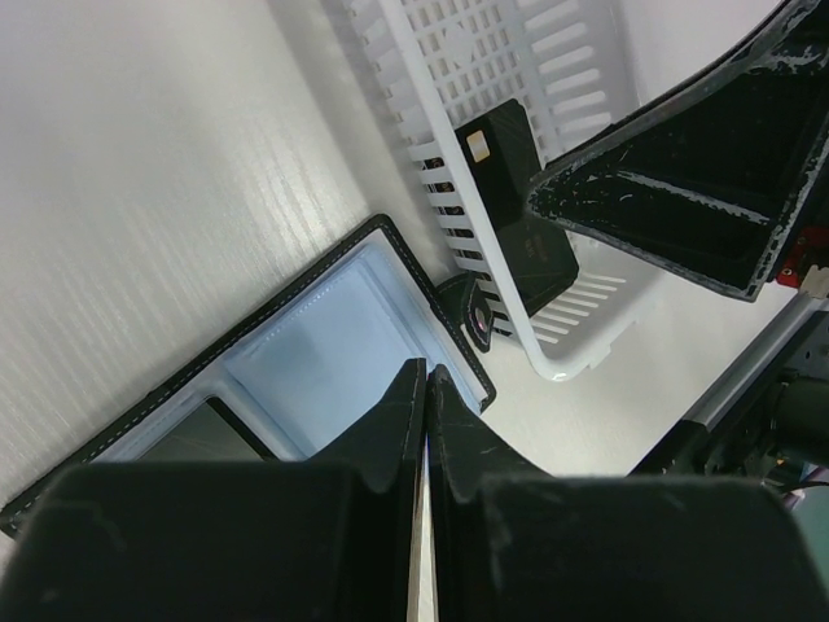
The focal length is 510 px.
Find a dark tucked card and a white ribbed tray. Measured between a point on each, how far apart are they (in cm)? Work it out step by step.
Dark tucked card: at (496, 141), depth ≈ 20.9 cm
White ribbed tray: at (450, 58), depth ≈ 20.3 cm
Difference in the image plane ≈ 3.7 cm
Depth difference = 20.9 - 20.3 = 0.6 cm
Distance = √(difference in the image plane² + depth difference²) = √(3.7² + 0.6²) = 3.7 cm
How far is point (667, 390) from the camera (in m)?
0.32
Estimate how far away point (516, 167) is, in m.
0.22
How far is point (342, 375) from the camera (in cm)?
19.0
